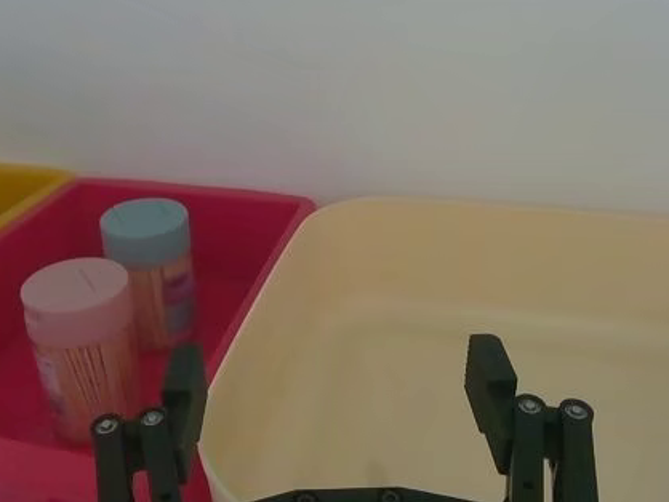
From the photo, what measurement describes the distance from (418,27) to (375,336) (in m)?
0.184

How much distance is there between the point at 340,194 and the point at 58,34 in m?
0.219

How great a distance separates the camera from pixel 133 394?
1.032 feet

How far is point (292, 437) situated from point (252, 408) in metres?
0.044

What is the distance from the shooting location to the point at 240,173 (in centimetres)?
43.0

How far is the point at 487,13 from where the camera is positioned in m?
0.341

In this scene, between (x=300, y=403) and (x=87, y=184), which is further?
(x=87, y=184)

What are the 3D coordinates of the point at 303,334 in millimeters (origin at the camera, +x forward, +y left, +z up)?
(367, 18, -48)

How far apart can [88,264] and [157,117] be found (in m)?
0.156

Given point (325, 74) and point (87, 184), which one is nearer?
point (325, 74)

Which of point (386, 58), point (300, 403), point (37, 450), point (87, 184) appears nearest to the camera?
point (37, 450)

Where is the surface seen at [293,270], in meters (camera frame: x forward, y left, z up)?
(0.342, 0.022, -0.011)

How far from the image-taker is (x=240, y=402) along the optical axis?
269mm

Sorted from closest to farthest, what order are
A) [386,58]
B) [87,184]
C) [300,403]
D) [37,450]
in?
[37,450] → [300,403] → [386,58] → [87,184]

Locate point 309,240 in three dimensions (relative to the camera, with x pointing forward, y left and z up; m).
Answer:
(0.364, 0.015, 0.006)

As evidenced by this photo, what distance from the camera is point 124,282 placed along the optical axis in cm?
29.3

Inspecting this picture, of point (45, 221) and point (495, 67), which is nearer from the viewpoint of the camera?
point (495, 67)

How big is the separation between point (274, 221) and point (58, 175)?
0.166 metres

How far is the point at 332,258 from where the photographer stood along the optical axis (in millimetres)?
390

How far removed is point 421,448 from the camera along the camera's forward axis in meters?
0.317

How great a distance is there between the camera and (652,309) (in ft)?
1.242

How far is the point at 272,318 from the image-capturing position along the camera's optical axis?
12.09 inches

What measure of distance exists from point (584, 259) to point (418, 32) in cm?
16.5
